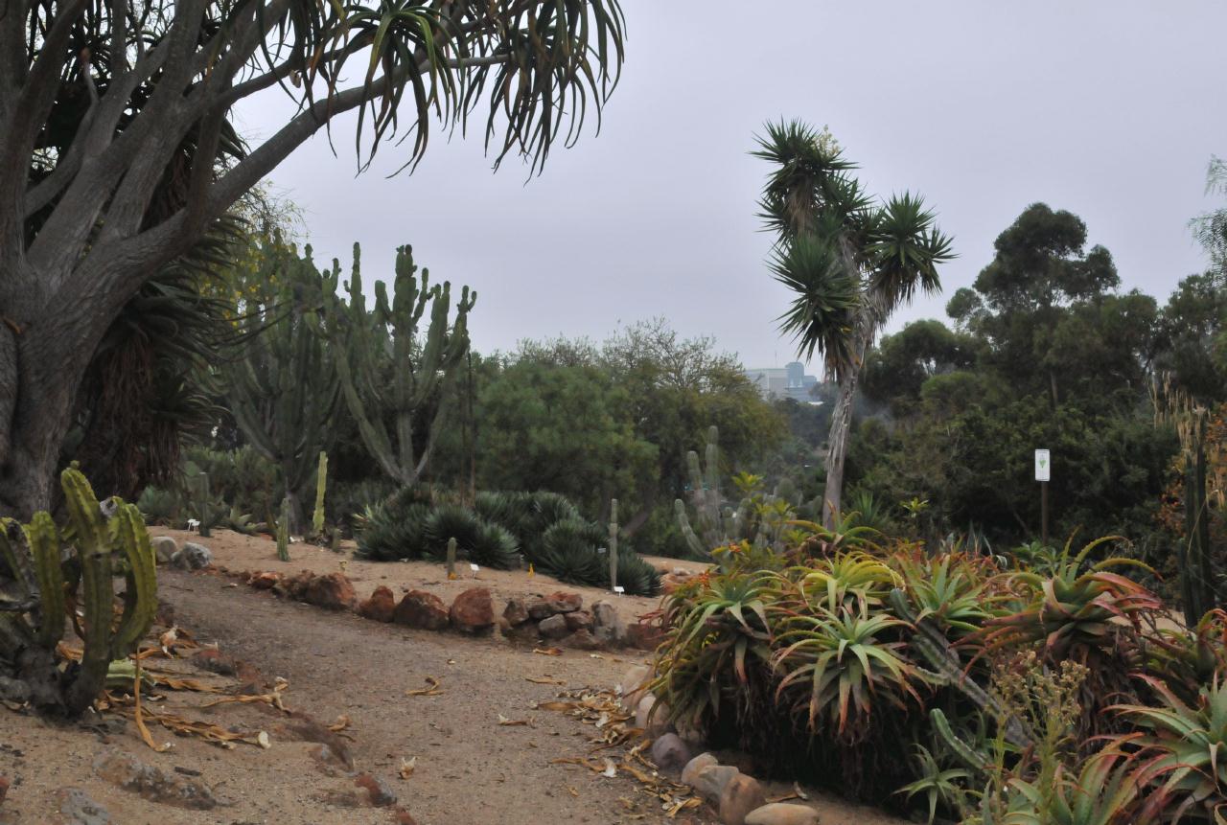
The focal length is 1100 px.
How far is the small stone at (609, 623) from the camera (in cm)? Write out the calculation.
Edges: (606, 600), (606, 646)
Physical size ~ 38.0 cm
Apparent size = 646 - 600 = 46 px
Depth = focal length * physical size / apparent size = 1100 * 38.0 / 46 = 908.7 cm
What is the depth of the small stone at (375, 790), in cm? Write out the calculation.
Edges: (361, 773), (388, 807)
Physical size ~ 17.4 cm
Apparent size = sqrt((388 - 361)**2 + (807 - 773)**2) = 43 px
Depth = focal length * physical size / apparent size = 1100 * 17.4 / 43 = 445.1 cm
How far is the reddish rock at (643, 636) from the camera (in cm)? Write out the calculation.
Edges: (627, 633), (664, 633)
Physical size ~ 31.1 cm
Apparent size = 664 - 627 = 37 px
Depth = focal length * physical size / apparent size = 1100 * 31.1 / 37 = 924.6 cm
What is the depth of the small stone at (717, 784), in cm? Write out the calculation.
Edges: (732, 766), (706, 800)
Physical size ~ 19.5 cm
Apparent size = sqrt((732 - 706)**2 + (800 - 766)**2) = 43 px
Depth = focal length * physical size / apparent size = 1100 * 19.5 / 43 = 498.8 cm
